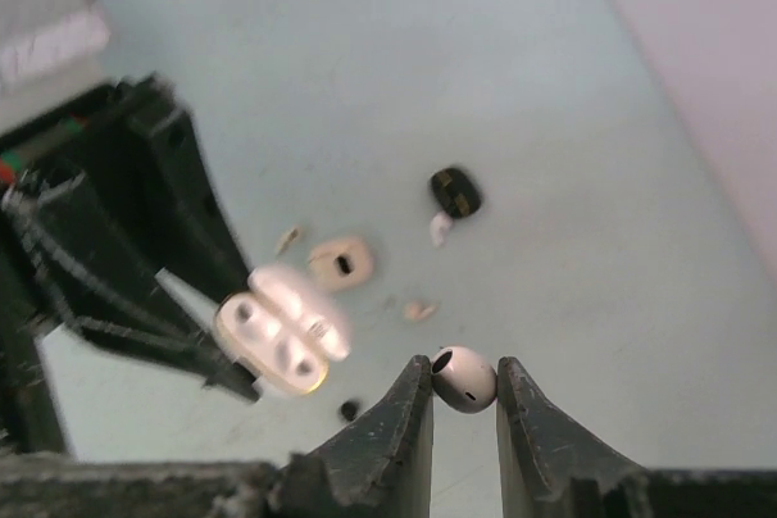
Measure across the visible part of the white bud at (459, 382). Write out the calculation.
Actual size ~ 1.6 cm
Endpoints: (443, 399), (485, 357)
Size in the image = sqrt((485 - 443)**2 + (399 - 357)**2) = 59 px
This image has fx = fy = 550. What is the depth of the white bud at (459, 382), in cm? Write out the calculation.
Depth = focal length * actual size / size in the image = 550 * 1.6 / 59 = 14.9 cm
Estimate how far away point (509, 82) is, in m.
0.63
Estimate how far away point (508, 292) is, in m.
0.55
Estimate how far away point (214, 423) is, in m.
0.43
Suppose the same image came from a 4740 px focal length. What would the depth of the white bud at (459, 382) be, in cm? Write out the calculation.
Depth = focal length * actual size / size in the image = 4740 * 1.6 / 59 = 128.5 cm
